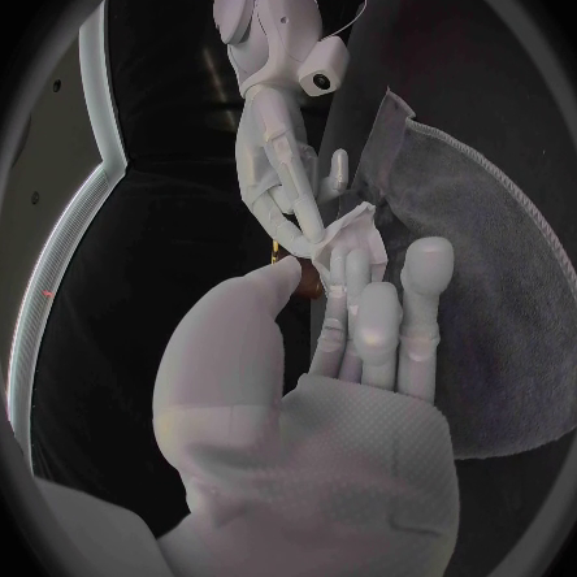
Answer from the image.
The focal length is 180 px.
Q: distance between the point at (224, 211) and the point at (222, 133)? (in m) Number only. 0.443
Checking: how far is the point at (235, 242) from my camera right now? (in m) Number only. 0.878
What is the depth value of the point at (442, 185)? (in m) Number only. 0.095
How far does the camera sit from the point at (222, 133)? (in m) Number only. 0.924
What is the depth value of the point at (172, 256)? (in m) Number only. 0.805
